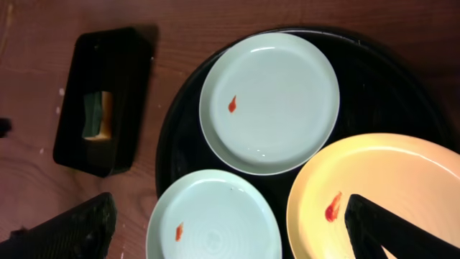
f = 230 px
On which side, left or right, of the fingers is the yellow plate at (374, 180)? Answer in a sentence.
The side of the gripper that the yellow plate at (374, 180) is on is the right.
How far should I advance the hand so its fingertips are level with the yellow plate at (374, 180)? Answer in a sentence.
The yellow plate at (374, 180) lies ahead of the gripper tips, along the gripper axis, by 12.9 cm.
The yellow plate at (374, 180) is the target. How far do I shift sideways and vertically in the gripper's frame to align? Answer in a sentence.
To line the gripper up with the yellow plate at (374, 180) in its own frame, it should move 15.3 cm to the right and 8.0 cm down.
